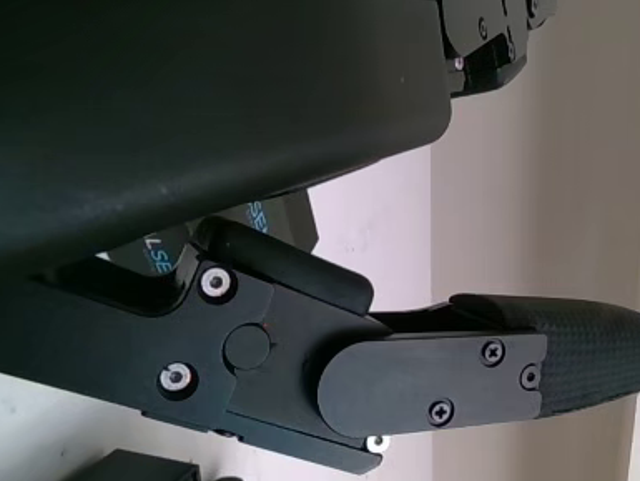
Work out whether point 88,463 or point 532,223 is the more distant one.
Point 532,223, by depth.

In this picture, how far from the camera is point 148,460? I need it in cm. A rough figure will do.
Roughly 19 cm from the viewpoint.

When you look at this photo, can you tell me which of the two, point 582,50 or point 108,456, is positioned farther away from the camera that took it?
It's point 582,50.

Give me the direct distance from point 582,50 to point 108,456. I need it in cm. A rough figure will do.
Around 29 cm.

If I drew a straight line from point 579,105 to point 148,460, how long would it be? I need it in cm. A rough figure will do.
Close to 28 cm.

